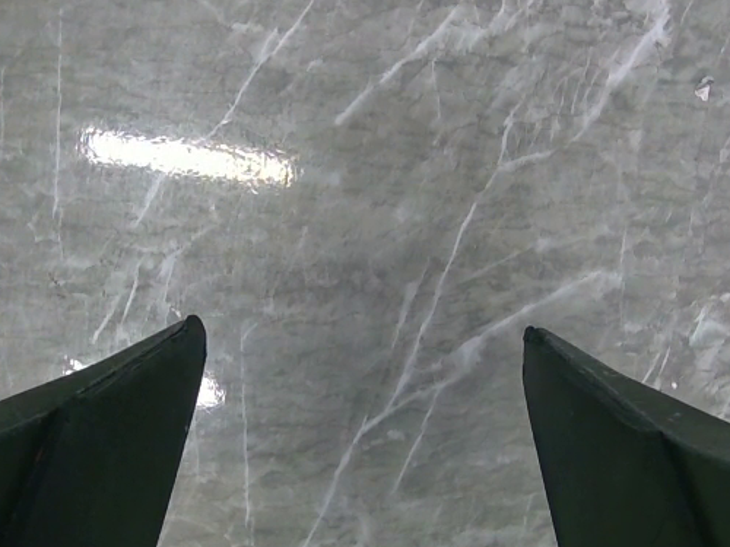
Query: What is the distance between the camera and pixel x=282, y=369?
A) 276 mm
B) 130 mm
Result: A
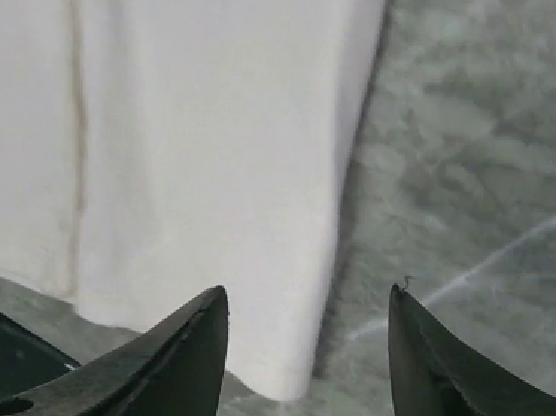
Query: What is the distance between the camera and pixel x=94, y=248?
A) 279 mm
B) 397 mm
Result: A
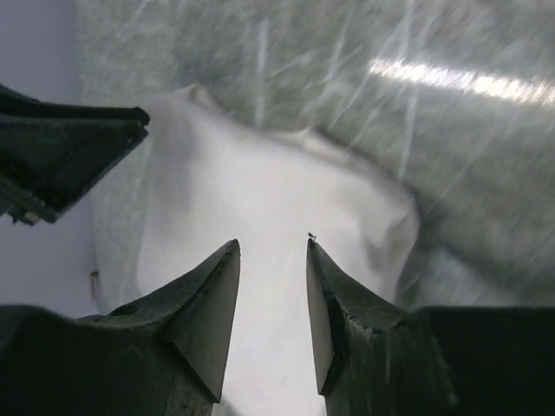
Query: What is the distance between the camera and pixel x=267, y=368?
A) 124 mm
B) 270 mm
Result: B
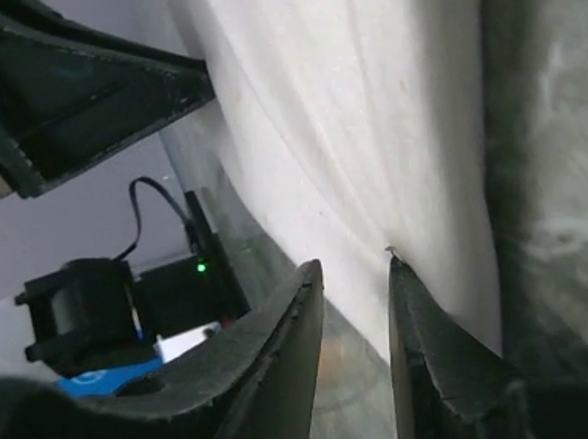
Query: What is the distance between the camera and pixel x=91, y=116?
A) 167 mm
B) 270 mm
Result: B
